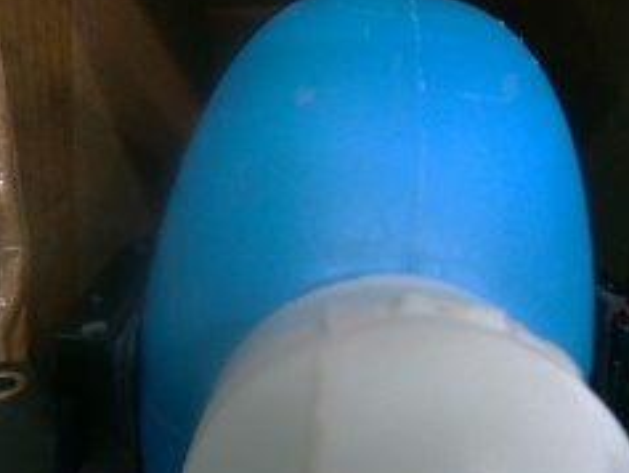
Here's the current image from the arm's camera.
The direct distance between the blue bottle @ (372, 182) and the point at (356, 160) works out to 0.3 cm.
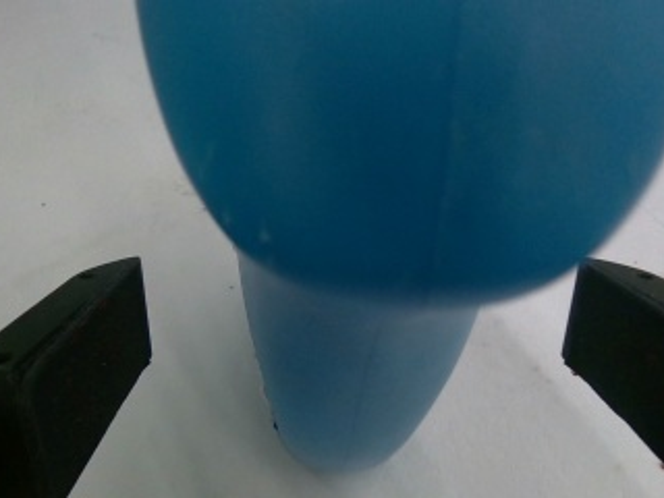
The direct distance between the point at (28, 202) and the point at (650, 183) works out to 30.6 cm.
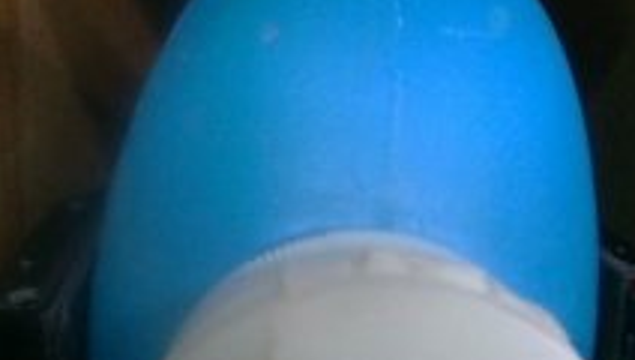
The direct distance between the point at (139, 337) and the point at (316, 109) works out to 3.2 cm.
